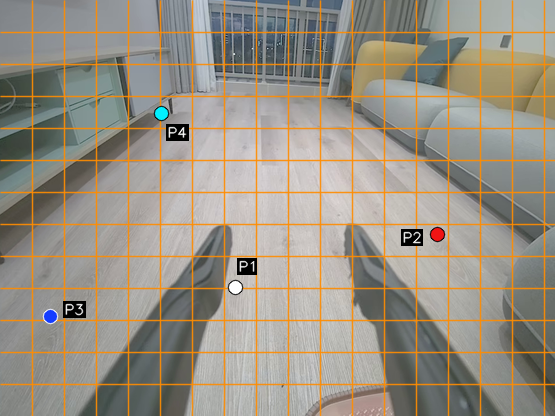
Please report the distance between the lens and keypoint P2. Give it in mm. ~1080 millimeters
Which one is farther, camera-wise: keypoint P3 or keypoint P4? Keypoint P4
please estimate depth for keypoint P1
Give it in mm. ~829 millimeters
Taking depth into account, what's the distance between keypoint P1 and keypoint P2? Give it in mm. ~800 millimeters
